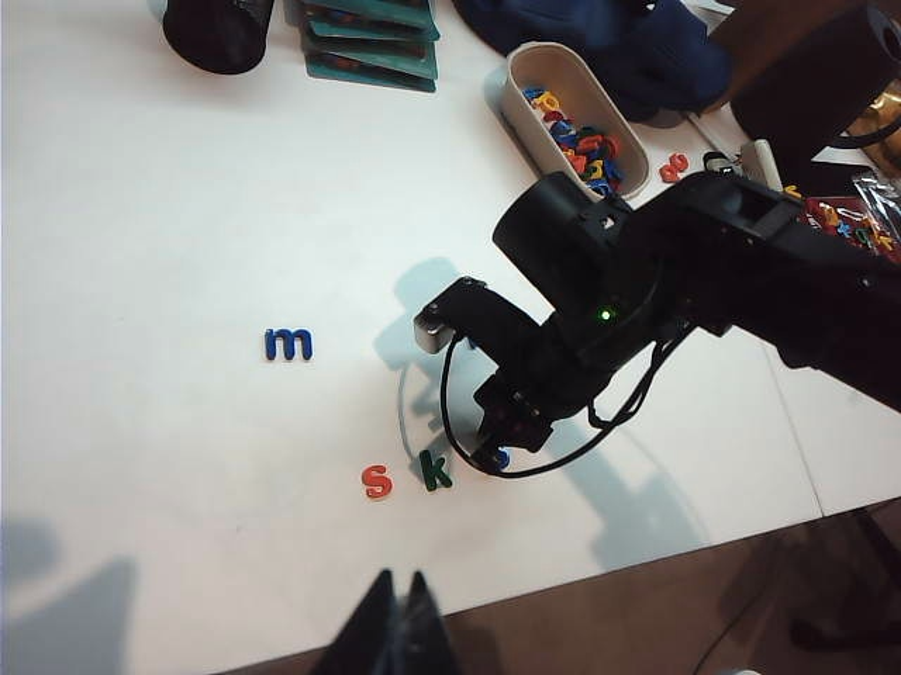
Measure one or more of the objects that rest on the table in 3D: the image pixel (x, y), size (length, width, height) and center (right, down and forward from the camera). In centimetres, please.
green card packet: [418, 59]; [13.0, 3.6, 1.7]; [-7.4, -27.0, 62.3] cm

